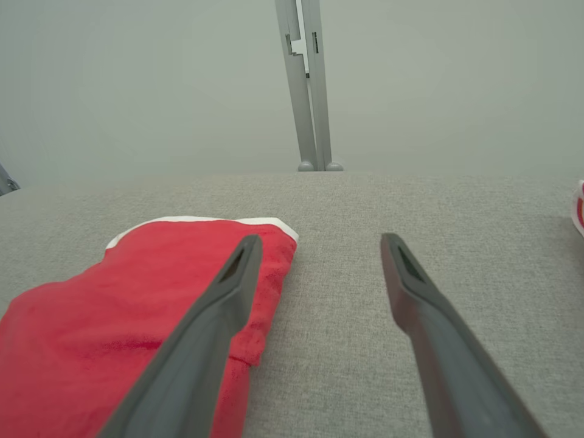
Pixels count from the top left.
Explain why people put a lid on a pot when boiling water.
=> A lid traps heat and steam, so the water boils sooner and uses less energy.
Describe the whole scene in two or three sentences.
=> A red cloth with a white edge lies on a speckled grey surface, with two dark gripper fingers reaching in from the bottom of the view. Behind the surface is a plain pale wall with grey metal posts standing against it. A small part of a red and white object shows at the right edge.
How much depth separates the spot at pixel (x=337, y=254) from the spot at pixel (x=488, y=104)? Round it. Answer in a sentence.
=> I'd say 0.29 m.
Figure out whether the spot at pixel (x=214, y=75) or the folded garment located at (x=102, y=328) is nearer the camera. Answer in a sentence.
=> The folded garment located at (x=102, y=328) is nearer.
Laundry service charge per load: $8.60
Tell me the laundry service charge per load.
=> $8.60 per load
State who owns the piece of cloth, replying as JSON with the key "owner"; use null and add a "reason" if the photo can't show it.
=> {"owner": null, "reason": "The photo doesn't show who the cloth belongs to."}
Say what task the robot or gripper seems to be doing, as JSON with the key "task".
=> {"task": "probably handling or folding a piece of cloth"}
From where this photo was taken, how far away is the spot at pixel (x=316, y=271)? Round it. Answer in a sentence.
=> I'd estimate 0.23 m.
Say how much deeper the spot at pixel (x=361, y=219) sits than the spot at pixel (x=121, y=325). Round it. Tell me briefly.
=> by 0.12 m
